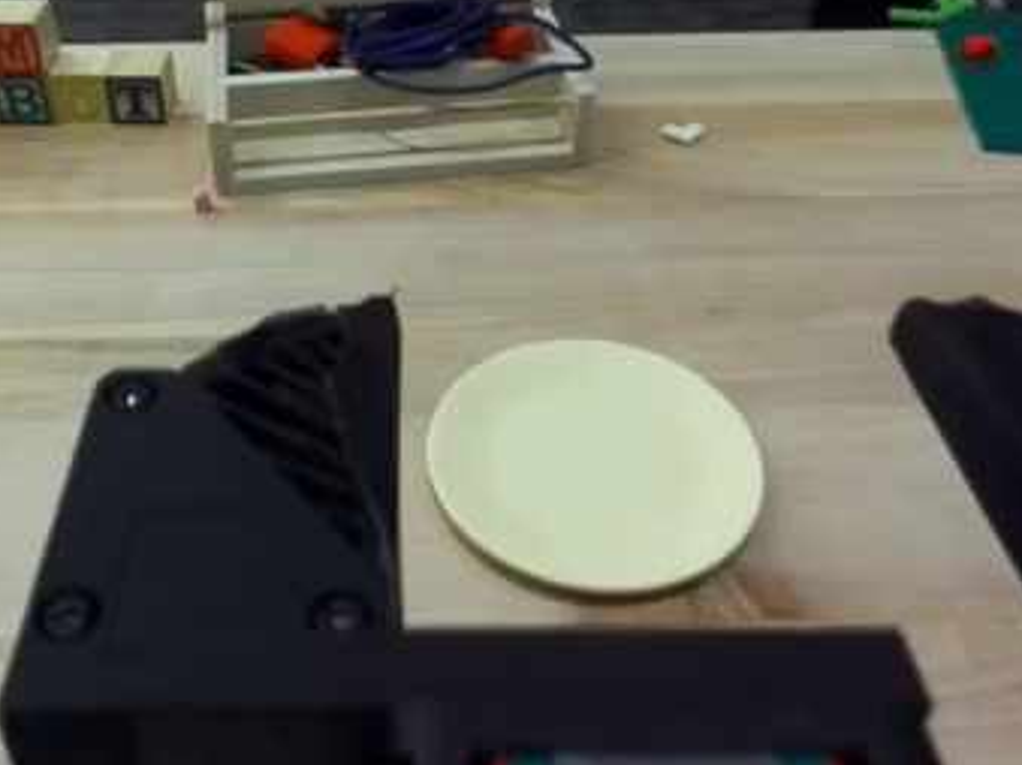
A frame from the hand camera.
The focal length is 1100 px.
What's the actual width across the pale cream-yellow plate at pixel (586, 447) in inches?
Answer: 4.5 inches.
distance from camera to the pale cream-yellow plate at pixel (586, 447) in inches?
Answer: 15.4 inches.
